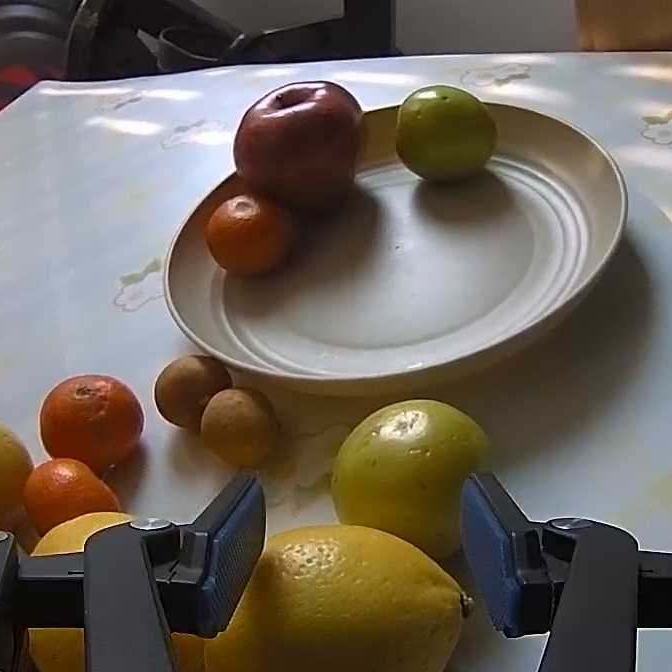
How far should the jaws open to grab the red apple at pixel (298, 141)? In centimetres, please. 5.7cm
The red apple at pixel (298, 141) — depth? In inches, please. 12.8in
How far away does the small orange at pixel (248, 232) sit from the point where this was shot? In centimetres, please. 32.0cm
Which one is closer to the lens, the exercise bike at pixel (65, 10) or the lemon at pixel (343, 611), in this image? the lemon
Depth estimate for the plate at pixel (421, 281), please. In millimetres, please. 308mm
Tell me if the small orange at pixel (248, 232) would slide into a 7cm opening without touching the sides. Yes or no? yes
